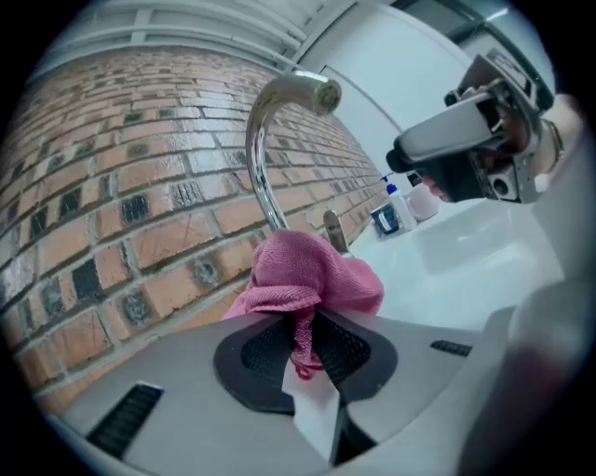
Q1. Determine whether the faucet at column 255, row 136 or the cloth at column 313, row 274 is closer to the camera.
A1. the cloth

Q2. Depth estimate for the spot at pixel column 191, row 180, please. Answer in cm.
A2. 18.8 centimeters

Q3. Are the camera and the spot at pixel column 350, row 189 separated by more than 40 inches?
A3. no

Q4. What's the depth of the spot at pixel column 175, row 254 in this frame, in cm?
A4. 14.6 centimeters

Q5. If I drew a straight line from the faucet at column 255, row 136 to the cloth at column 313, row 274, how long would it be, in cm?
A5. 14.9 centimeters

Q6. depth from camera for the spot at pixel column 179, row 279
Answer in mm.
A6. 139 millimeters

